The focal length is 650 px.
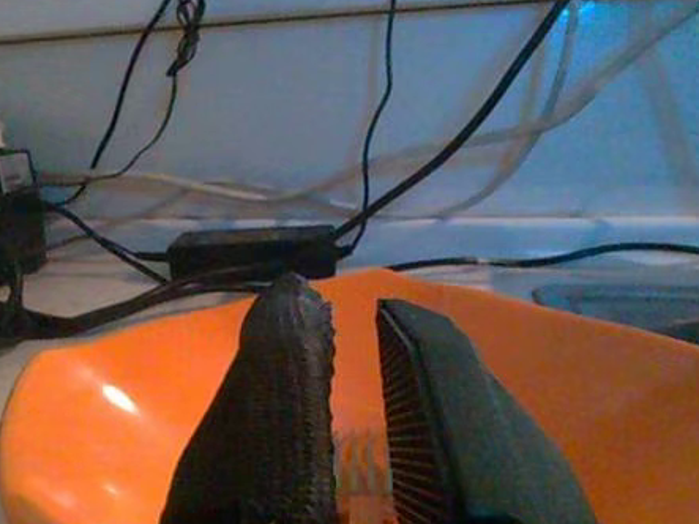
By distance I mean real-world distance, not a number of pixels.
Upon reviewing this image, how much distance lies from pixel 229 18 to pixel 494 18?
0.199m

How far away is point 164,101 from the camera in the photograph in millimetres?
526

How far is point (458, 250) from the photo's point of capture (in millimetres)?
521

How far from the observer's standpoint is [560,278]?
0.488 m

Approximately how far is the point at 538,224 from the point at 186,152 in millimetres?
294

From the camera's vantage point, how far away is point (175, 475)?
0.068 metres

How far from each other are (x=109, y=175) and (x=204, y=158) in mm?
89

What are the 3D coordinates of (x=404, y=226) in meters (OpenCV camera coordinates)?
(0.044, -0.029, 0.530)

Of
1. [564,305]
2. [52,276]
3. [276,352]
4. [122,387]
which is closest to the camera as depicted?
[276,352]

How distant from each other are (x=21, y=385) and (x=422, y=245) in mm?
373

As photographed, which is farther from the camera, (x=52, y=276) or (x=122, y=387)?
(x=52, y=276)

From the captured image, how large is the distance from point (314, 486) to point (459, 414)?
0.018 m

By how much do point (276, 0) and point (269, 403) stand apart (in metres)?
0.466

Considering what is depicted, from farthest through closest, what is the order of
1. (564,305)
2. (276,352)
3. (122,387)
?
(564,305) > (122,387) > (276,352)

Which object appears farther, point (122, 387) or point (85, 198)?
point (85, 198)

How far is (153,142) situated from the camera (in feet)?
1.767

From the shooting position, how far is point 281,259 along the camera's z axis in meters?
0.497

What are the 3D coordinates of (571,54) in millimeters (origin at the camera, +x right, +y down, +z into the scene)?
(159, -149, 472)

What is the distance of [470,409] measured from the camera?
7.0 cm

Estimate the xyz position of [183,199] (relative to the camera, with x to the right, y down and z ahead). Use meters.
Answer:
(-0.145, -0.054, 0.546)

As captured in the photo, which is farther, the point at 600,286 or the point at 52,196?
the point at 52,196

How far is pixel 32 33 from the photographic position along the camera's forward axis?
0.525m

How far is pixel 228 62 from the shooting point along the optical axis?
1.663ft
